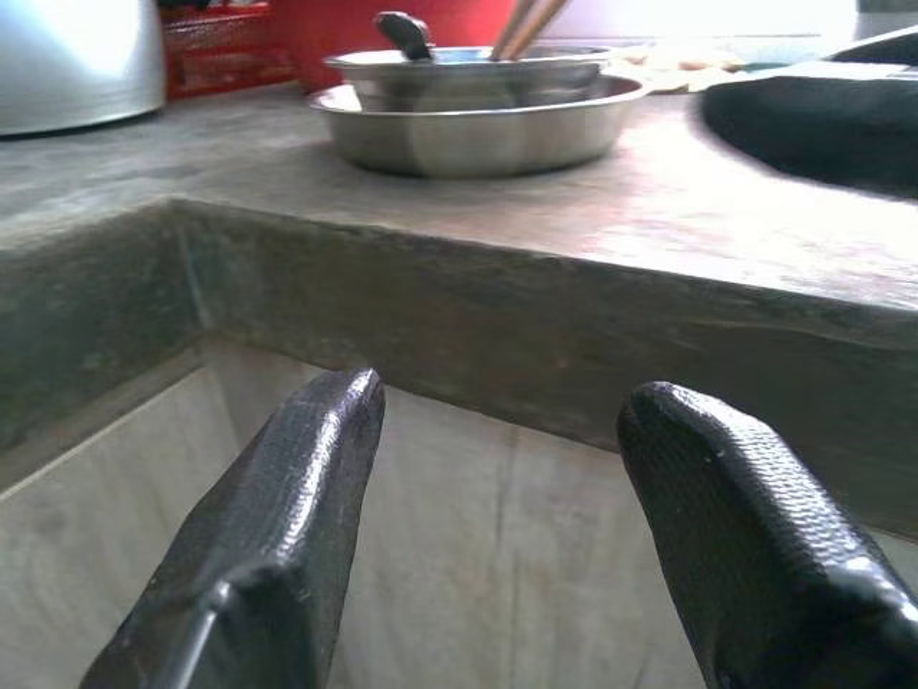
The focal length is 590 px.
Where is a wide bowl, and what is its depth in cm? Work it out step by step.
Position in the image: (552, 75)
Opposite edges: (348, 83), (599, 73)
Apparent size = sqrt((599 - 348)^2 + (83 - 73)^2) = 251 px
Actual size ≈ 12.9 cm
Depth = focal length * actual size / apparent size = 590 * 12.9 / 251 = 30.3 cm
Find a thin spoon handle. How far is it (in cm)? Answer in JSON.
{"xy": [505, 39], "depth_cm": 27.6}
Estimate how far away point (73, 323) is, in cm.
24.9
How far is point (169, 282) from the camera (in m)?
0.287
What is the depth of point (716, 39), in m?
0.638
